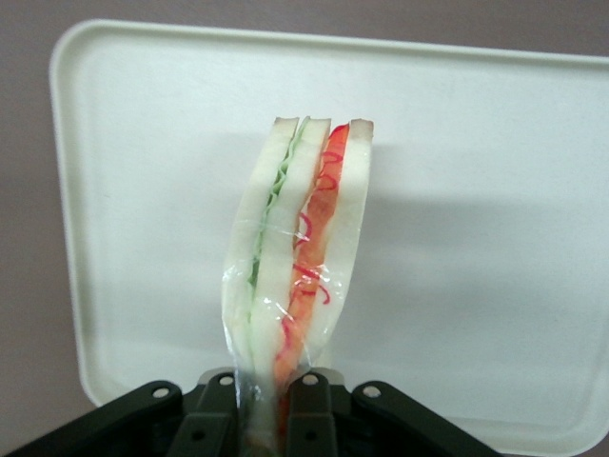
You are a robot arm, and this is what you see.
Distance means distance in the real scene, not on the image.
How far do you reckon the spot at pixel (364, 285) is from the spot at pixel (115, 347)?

186 mm

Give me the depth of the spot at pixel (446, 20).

206 mm

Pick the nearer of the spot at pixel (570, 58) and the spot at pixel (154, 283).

The spot at pixel (570, 58)

